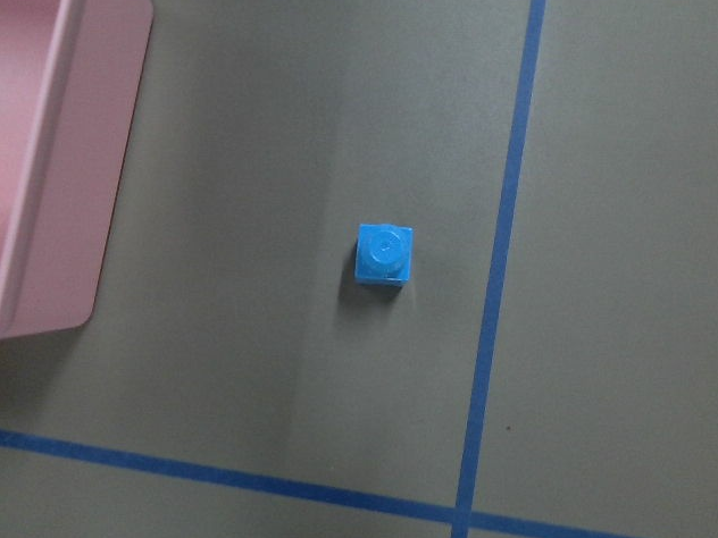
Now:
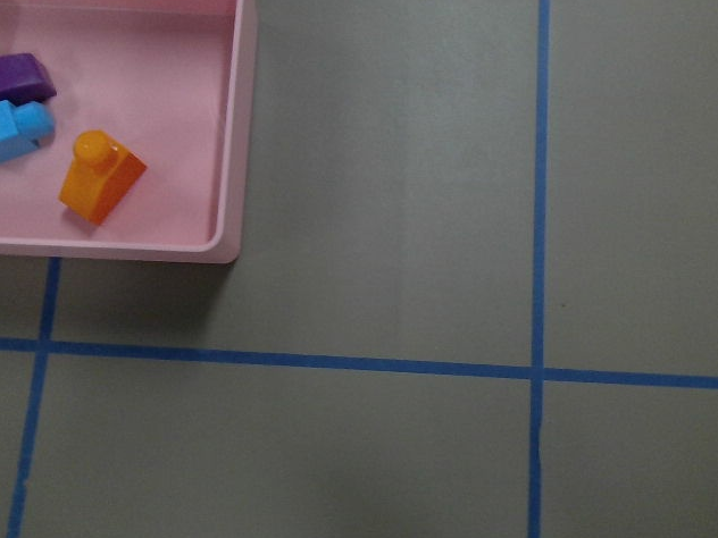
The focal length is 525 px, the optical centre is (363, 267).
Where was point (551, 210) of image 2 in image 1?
[510, 297]
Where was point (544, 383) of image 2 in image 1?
[470, 531]
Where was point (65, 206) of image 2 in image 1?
out of view
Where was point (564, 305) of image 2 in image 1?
[509, 428]
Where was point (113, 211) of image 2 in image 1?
out of view
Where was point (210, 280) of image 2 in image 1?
[53, 347]
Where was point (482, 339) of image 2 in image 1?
[393, 463]
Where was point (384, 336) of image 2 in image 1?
[265, 444]
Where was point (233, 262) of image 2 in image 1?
[83, 326]
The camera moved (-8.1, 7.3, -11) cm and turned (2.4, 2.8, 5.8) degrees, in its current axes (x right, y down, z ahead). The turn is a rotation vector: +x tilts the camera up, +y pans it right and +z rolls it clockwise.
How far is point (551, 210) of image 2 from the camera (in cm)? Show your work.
Same point in image 1: (510, 297)
Lens distortion: small
Without the rotation = (510, 297) rotated by (-2.4, -2.8, -5.8) degrees = (486, 305)
Disparity in y = 305 - 210 = 95 px
Pixels from centre = 305 - 267 = 38 px
Depth = (focal length * move down - pixels from centre * move ahead) / disparity = (525 * 7.3 - 38 * (-11)) / 95 = (3832.5 - (-418)) / 95 = 4250.5 / 95 = 44.7 cm
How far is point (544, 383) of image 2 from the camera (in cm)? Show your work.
Same point in image 1: (470, 531)
Lens distortion: small
Without the rotation = (470, 531) rotated by (-2.4, -2.8, -5.8) degrees = (473, 545)
Disparity in y = 545 - 383 = 162 px
Pixels from centre = 545 - 267 = 278 px
Depth = (focal length * move down - pixels from centre * move ahead) / disparity = (525 * 7.3 - 278 * (-11)) / 162 = (3832.5 - (-3058)) / 162 = 6890.5 / 162 = 42.5 cm
